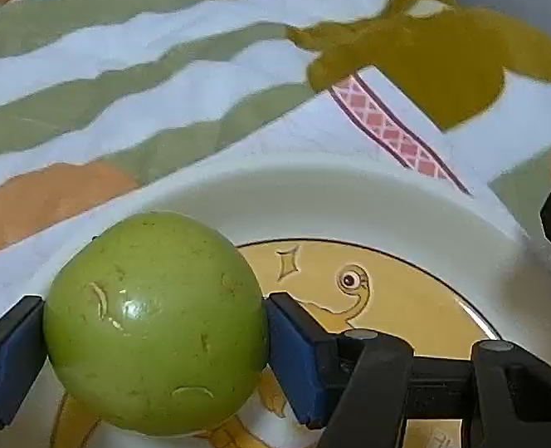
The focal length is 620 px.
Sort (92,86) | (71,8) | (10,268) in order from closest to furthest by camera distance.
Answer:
1. (10,268)
2. (92,86)
3. (71,8)

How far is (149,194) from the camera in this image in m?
0.200

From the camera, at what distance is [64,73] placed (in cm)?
53.5

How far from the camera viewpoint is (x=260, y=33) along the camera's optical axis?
0.544m

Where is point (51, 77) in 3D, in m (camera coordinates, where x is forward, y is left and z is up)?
(0.530, 0.204, 0.133)

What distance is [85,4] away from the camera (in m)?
0.587

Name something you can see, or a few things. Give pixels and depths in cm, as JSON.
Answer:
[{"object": "green apple", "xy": [157, 323], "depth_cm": 12.5}]

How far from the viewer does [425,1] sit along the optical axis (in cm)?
51.6

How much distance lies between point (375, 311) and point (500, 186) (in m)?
0.242

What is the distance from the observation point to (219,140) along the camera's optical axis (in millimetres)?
436

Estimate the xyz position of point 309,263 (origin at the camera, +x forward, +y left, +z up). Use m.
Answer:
(0.223, -0.012, -0.014)

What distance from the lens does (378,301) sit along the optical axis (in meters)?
0.219

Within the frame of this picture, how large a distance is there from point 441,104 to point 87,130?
0.899ft

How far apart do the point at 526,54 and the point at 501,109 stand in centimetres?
6.3

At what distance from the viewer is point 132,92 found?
0.499 metres

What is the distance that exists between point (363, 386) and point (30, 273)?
17.2 cm

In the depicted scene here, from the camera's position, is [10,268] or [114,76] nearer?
[10,268]

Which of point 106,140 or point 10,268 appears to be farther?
point 106,140
